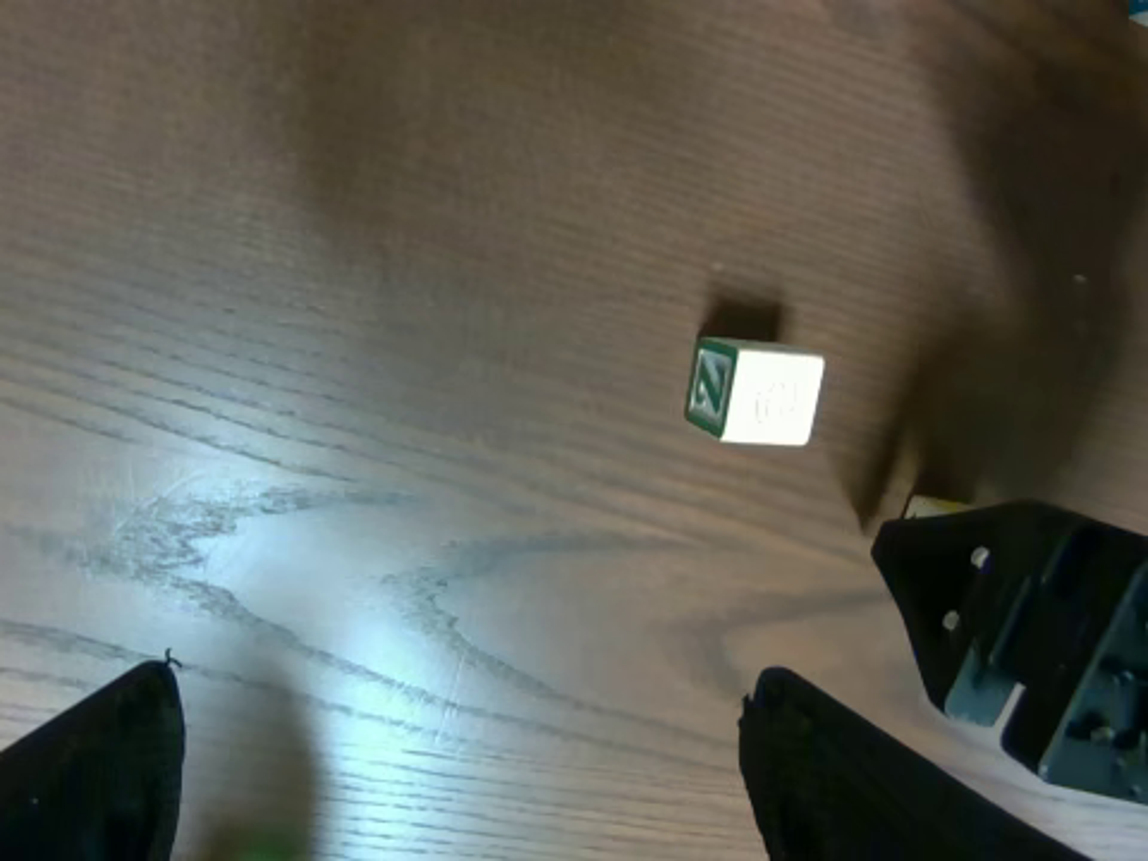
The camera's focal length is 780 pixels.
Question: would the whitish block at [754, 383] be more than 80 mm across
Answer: no

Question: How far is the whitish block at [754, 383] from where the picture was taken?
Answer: about 239 mm

